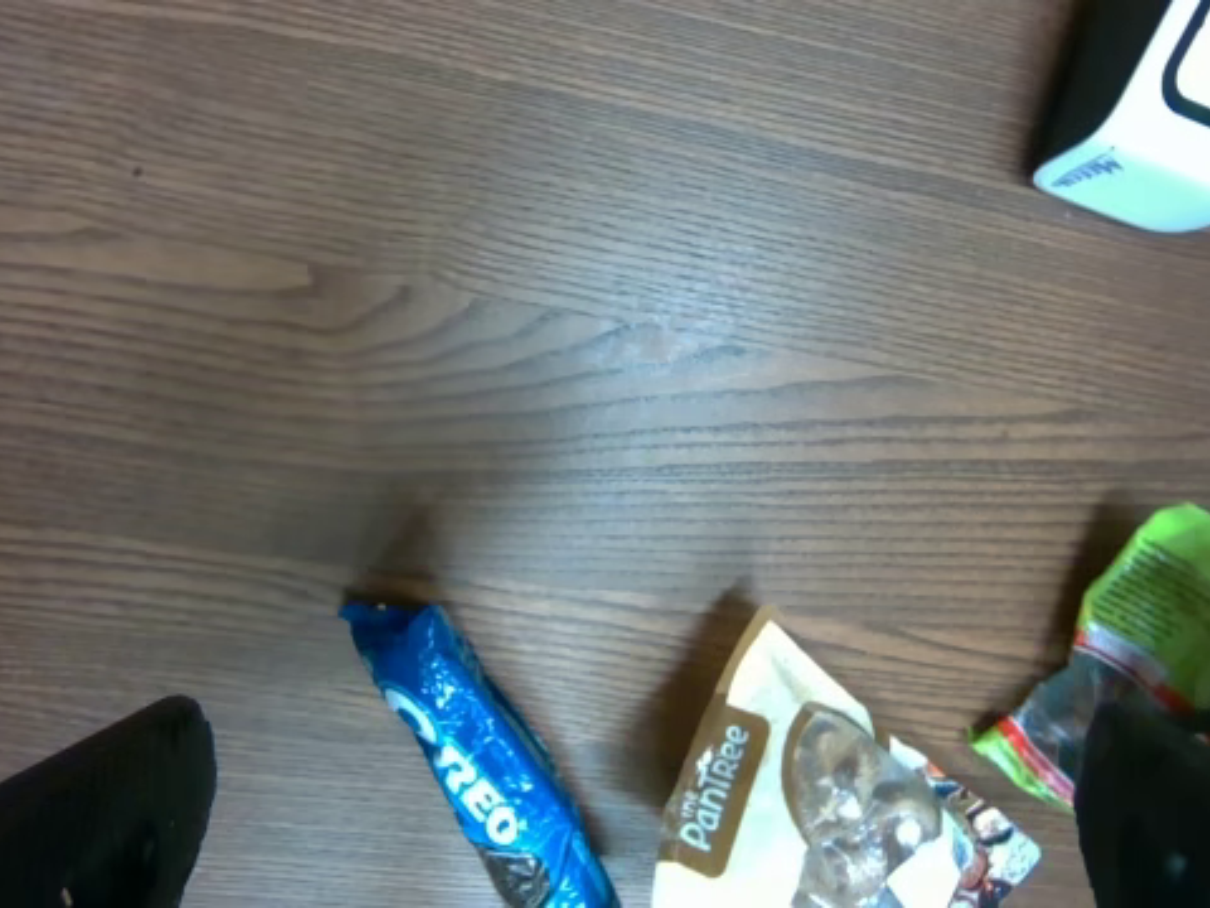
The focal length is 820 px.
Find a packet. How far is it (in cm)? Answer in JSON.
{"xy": [475, 740], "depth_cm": 32.7}
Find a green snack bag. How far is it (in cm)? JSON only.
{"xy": [1165, 641], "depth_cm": 39.1}
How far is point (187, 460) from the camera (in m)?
0.34
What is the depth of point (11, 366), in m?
0.32
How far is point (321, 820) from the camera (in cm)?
36.5
